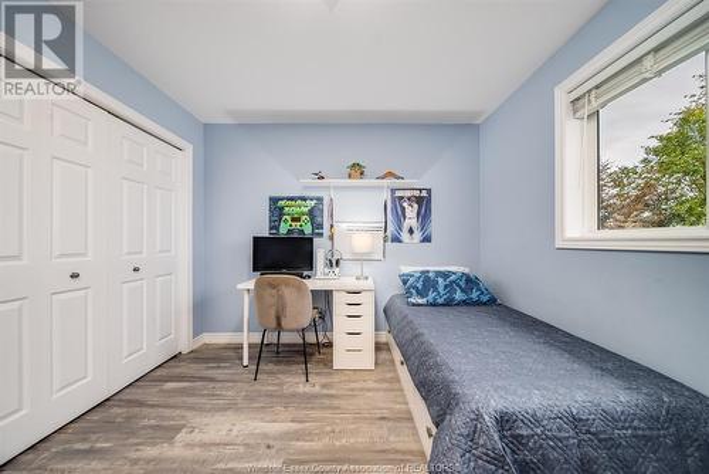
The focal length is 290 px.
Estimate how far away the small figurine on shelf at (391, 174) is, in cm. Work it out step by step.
Opposite edges: (376, 177), (403, 177)
Real span ≈ 28.7 cm
Span in the image = 403 − 376 = 27 px
Distance from the camera = focal length × real span / span in the image = 290 × 28.7 / 27 = 308.3 cm
